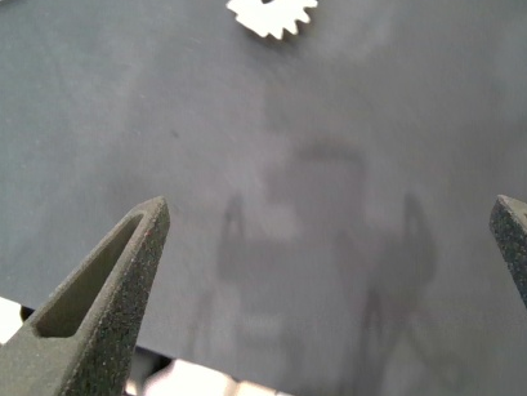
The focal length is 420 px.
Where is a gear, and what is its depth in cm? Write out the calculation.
Pixel: (269, 17)
Edge pixels: (236, 18), (308, 18)
Size in pixels = 308 − 236 = 72 px
True size ≈ 3.9 cm
Distance from the camera = focal length × true size ÷ size in pixels = 420 × 3.9 ÷ 72 = 22.8 cm
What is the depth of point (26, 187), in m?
0.260
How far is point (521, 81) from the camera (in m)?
0.234
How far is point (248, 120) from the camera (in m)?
0.246
